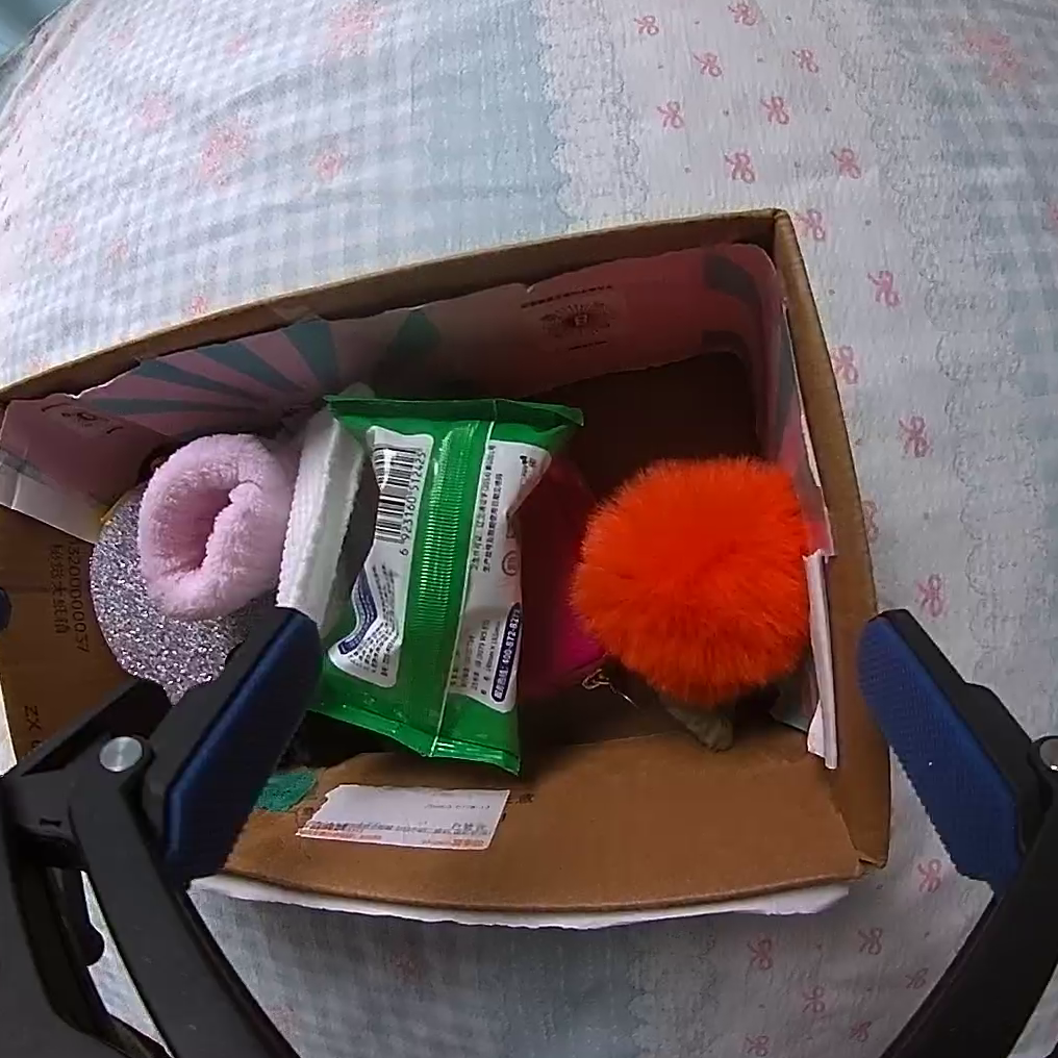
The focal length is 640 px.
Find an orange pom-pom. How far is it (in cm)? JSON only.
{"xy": [689, 585], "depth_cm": 16.3}
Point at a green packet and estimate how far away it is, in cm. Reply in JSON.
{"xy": [424, 656], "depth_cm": 16.4}
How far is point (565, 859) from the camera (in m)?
0.143
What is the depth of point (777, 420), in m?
0.183
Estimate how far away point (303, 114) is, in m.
0.300
